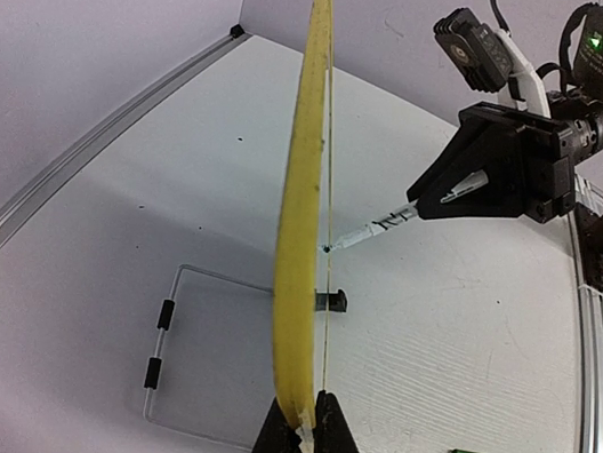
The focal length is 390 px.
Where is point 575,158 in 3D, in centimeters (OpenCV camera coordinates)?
(20.2, -4.8, 23.5)

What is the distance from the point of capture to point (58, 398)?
0.268 m

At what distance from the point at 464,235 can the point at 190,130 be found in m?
0.400

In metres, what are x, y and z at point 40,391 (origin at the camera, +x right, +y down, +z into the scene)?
(-0.226, 0.145, 0.266)

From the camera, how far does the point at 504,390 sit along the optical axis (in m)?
0.374

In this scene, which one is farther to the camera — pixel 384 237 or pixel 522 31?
pixel 522 31

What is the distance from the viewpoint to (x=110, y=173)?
16.63 inches

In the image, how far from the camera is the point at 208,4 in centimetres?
59.0

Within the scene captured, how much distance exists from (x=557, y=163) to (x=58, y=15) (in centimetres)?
48.0

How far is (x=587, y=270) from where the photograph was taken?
513 millimetres

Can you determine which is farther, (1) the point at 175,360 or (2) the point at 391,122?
(2) the point at 391,122

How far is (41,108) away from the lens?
0.368 meters

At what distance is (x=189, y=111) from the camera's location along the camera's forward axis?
0.521 m

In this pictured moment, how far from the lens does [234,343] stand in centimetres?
34.5

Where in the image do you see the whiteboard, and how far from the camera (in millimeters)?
(444, 331), 405 millimeters

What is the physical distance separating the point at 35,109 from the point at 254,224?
0.959 ft

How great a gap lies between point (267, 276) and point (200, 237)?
3.26 inches

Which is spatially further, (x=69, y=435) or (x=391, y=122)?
(x=391, y=122)
